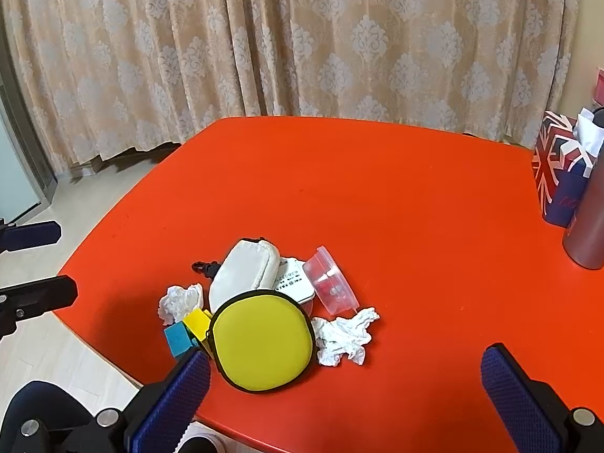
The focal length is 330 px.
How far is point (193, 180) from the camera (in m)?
0.458
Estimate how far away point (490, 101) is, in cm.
108.6
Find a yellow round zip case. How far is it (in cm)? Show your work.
Location: (260, 336)
Edge pixels: (239, 294), (284, 385)
Apparent size = √((284 - 239)² + (385 - 294)²) = 102 px
True size ≈ 7.4 cm
Depth = focal length · true size / apparent size = 330 · 7.4 / 102 = 23.9 cm
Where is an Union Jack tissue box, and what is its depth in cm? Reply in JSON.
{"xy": [562, 164], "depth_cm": 30.3}
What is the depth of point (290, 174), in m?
0.446
